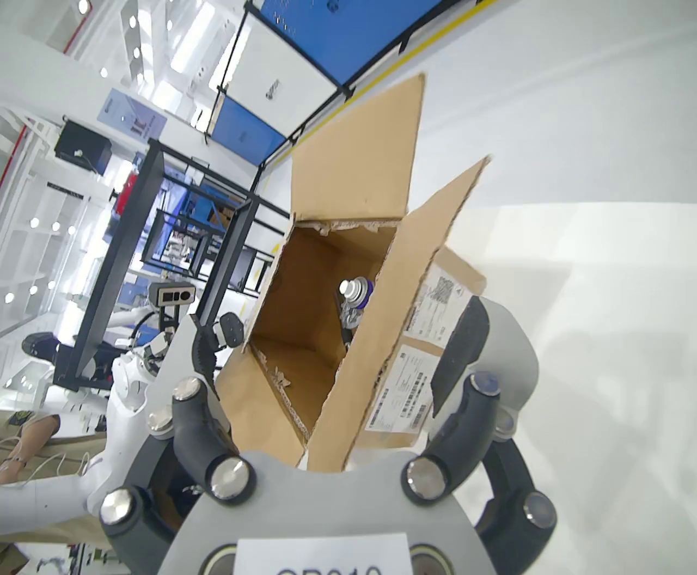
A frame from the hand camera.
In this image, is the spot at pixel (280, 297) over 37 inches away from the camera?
no
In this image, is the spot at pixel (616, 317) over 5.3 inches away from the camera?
yes
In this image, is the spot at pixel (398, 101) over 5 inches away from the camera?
yes
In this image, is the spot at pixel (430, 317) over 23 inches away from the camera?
no
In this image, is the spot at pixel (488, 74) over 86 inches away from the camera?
no
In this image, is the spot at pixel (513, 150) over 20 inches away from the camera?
yes
